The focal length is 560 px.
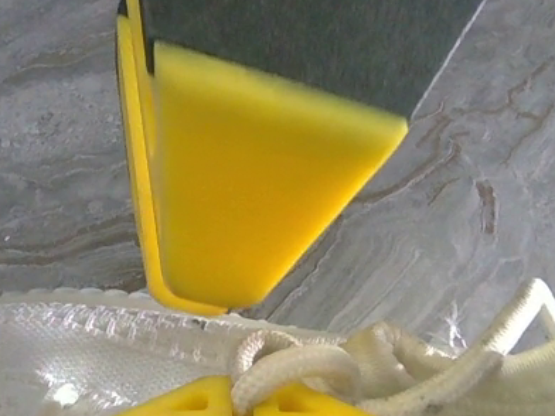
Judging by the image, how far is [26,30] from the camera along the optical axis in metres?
0.280

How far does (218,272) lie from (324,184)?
0.070ft

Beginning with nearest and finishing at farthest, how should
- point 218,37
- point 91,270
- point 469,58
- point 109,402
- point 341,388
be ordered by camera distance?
1. point 218,37
2. point 341,388
3. point 109,402
4. point 91,270
5. point 469,58

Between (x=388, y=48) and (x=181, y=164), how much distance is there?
3.1 cm

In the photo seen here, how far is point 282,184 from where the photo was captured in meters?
0.074

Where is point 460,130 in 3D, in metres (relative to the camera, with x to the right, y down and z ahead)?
(0.073, -0.031, 0.229)

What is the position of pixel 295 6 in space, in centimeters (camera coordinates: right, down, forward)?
(0.2, -2.5, 6.9)

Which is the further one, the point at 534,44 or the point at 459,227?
the point at 534,44

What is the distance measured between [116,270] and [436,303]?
10.8cm

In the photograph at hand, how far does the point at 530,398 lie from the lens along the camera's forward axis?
9.5 cm

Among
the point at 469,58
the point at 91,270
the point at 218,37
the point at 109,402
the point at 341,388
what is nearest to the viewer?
the point at 218,37

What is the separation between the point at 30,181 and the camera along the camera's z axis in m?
0.216

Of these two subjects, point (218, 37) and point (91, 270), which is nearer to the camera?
point (218, 37)

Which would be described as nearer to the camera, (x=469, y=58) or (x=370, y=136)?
(x=370, y=136)

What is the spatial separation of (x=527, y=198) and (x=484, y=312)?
51 mm

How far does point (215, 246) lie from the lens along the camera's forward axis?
0.080 metres

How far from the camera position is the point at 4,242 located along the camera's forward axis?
19.9 centimetres

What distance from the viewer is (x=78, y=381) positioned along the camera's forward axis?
13.5 cm

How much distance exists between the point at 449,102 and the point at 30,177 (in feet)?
0.579

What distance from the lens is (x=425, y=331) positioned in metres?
0.177

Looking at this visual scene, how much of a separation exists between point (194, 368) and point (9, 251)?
9.9cm

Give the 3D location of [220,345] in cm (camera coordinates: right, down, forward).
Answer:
(-1.5, 3.6, 14.4)

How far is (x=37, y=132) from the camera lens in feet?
0.766
